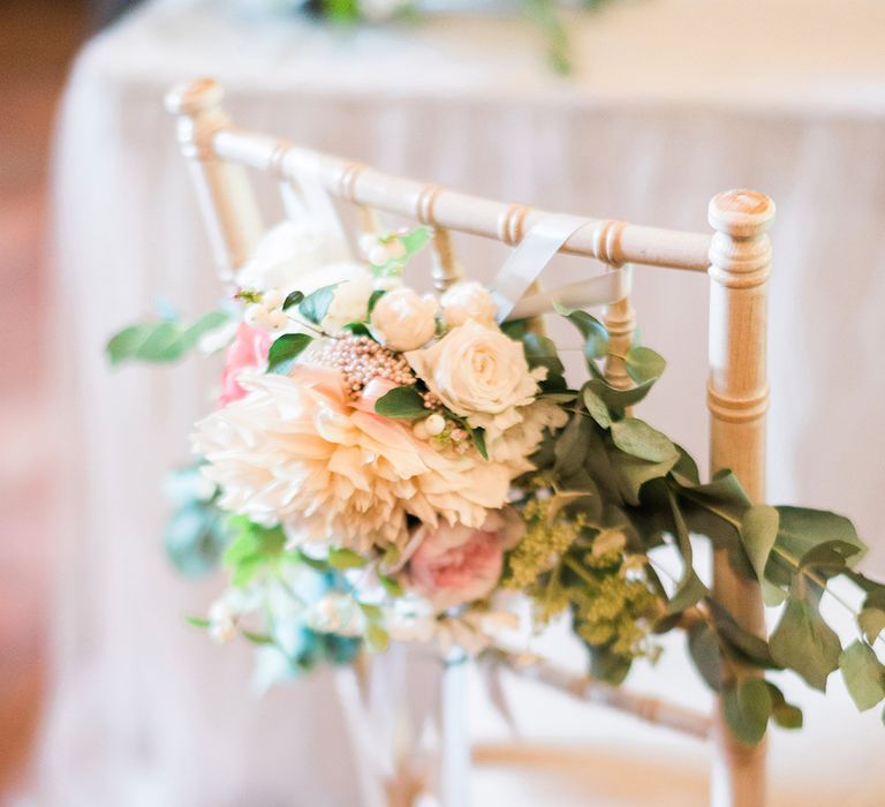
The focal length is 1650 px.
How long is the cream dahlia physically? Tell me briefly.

close to 0.168 meters

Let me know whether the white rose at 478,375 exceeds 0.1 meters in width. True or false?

false

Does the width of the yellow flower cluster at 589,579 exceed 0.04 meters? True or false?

true

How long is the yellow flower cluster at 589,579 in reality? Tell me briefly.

0.104 meters, roughly.

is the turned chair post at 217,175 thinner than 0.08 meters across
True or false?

true

